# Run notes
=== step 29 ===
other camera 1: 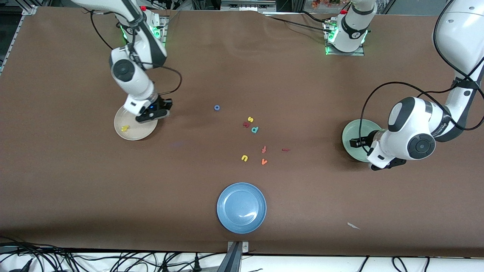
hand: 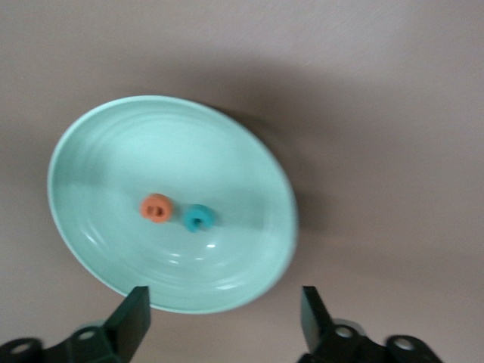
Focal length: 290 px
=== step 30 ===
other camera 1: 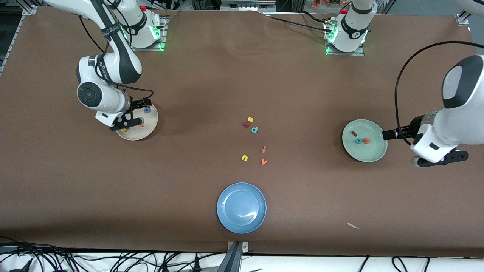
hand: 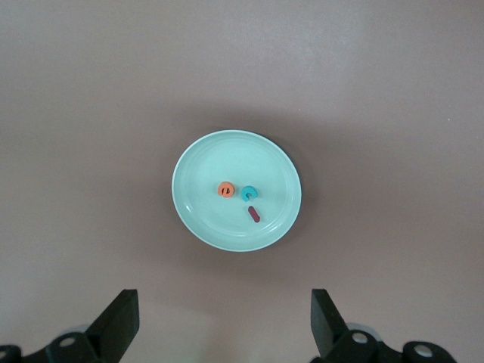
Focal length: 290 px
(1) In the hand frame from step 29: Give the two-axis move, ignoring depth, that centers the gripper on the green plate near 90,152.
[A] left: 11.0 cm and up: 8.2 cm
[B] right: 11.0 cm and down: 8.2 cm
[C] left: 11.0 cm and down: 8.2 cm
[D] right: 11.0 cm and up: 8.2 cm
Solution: [A]
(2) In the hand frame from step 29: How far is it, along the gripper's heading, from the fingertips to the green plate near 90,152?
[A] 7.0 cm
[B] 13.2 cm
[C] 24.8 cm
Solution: [A]
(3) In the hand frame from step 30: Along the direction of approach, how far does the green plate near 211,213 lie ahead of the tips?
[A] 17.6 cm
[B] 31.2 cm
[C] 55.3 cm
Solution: [B]
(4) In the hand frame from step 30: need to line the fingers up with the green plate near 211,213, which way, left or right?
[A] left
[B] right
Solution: [A]
